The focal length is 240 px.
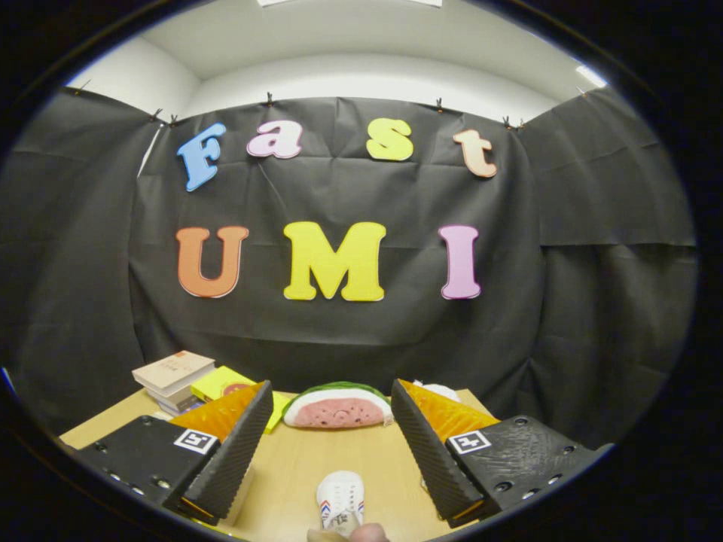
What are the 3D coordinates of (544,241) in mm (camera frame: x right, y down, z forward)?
(832, -158, 856)

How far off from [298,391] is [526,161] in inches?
63.71

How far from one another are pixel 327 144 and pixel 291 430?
1.17 m

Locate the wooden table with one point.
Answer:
(304, 467)

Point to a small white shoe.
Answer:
(340, 499)

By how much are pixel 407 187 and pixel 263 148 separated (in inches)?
25.35

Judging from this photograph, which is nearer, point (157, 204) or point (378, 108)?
point (157, 204)

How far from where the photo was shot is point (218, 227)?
84.3cm

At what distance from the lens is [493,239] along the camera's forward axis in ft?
2.92

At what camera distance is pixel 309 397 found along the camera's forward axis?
1.749ft

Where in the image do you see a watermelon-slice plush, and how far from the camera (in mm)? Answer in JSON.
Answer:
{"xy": [339, 407], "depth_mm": 531}

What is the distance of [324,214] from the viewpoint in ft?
2.85

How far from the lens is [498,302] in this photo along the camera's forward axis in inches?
34.81

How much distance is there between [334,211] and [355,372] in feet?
2.29

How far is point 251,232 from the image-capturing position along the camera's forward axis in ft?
2.81

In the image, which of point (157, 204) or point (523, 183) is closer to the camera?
point (157, 204)

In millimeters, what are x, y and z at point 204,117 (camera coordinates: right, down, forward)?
(-802, -958, 810)

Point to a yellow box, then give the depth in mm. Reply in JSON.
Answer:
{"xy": [220, 384], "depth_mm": 534}

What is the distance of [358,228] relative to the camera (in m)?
0.88

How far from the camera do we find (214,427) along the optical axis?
0.233 feet
